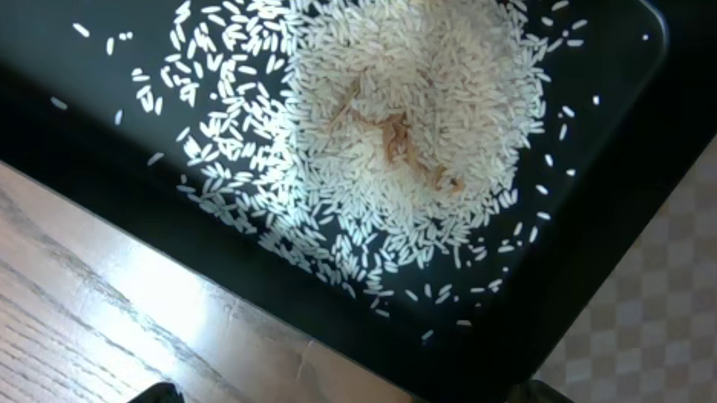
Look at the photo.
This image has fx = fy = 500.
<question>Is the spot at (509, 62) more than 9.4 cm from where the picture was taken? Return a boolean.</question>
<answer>True</answer>
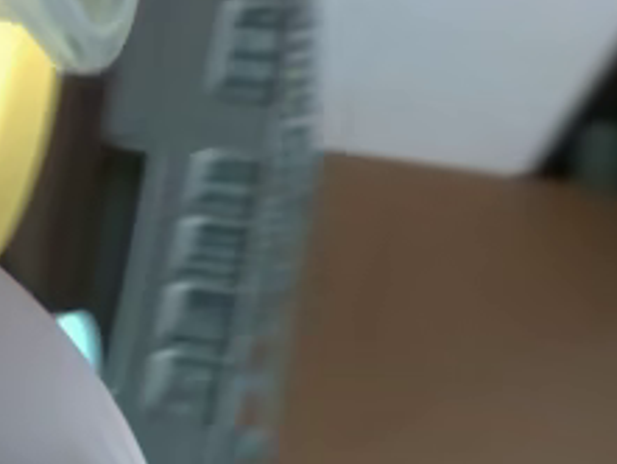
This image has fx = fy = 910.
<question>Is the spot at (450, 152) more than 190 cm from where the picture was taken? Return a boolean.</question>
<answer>False</answer>
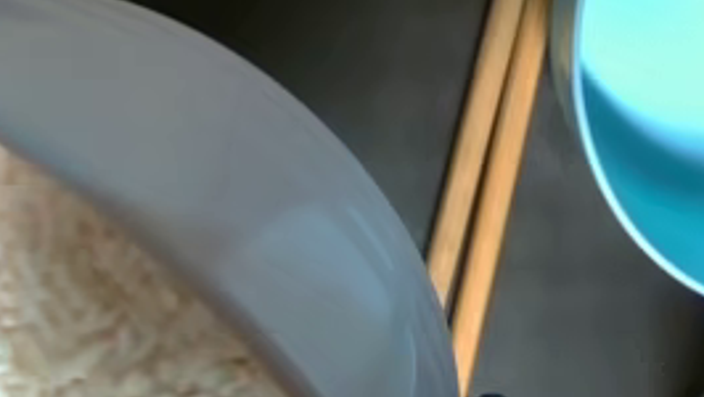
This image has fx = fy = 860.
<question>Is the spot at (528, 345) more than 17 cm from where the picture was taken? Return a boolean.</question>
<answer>True</answer>
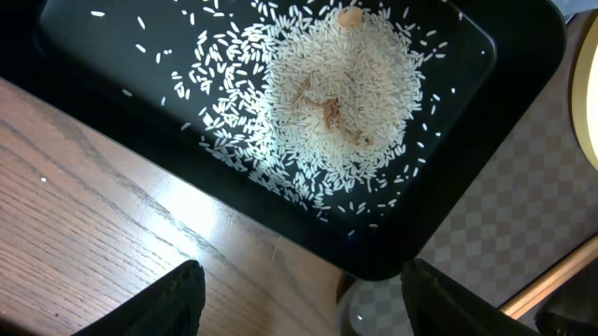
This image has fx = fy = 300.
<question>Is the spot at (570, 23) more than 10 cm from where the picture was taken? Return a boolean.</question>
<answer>True</answer>
